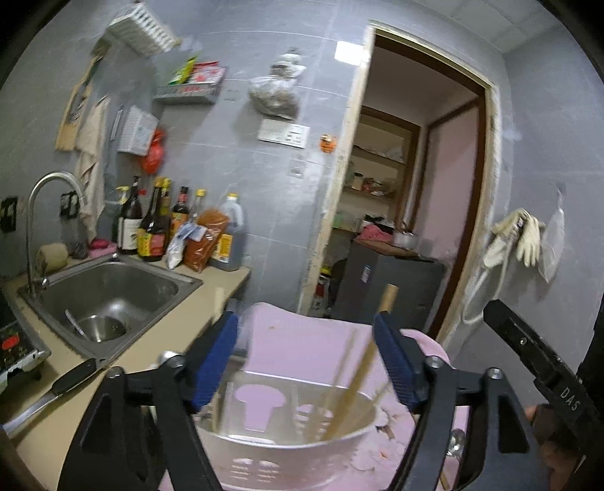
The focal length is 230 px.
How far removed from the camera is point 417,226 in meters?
1.813

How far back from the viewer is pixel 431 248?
1.518m

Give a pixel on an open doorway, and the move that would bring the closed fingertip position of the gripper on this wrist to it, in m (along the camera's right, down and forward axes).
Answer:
[407,212], offset (0.961, -0.429, 1.825)

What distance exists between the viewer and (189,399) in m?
0.061

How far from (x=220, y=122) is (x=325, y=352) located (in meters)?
0.833

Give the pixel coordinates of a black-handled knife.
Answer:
[56,389]

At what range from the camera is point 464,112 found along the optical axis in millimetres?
1129

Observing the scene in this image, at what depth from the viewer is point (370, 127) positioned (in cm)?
196.2

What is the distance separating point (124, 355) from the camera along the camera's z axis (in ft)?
0.828

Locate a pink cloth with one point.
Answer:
(302, 344)

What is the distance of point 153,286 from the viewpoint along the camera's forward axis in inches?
22.27

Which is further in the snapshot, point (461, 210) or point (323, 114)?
point (461, 210)

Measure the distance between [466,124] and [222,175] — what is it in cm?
161.2

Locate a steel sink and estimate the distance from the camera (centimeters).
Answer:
(113,290), 52.8 centimeters

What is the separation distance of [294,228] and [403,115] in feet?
6.174

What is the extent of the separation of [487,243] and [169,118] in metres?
1.487

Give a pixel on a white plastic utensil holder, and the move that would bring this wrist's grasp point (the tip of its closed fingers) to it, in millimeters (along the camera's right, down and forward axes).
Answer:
(287, 426), offset (-16, 141, 59)

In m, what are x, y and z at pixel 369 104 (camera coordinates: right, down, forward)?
(0.625, -1.420, 1.783)

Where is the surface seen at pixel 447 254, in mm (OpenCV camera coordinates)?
(932, -2, 1288)

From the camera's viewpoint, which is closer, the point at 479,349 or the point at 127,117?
the point at 127,117

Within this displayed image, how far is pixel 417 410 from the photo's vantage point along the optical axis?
65 mm
